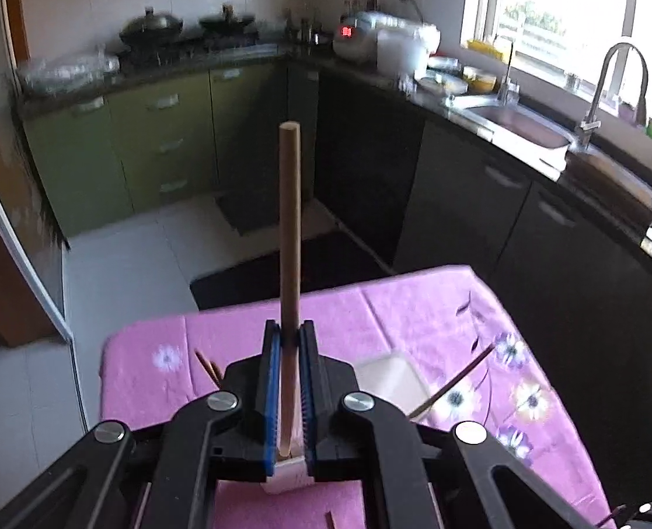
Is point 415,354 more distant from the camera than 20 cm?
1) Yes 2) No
1

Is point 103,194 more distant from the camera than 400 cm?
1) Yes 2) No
2

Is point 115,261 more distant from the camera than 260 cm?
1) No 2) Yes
1

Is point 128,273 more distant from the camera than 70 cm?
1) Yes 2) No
1

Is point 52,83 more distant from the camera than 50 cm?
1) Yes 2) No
1

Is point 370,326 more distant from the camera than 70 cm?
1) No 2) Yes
1

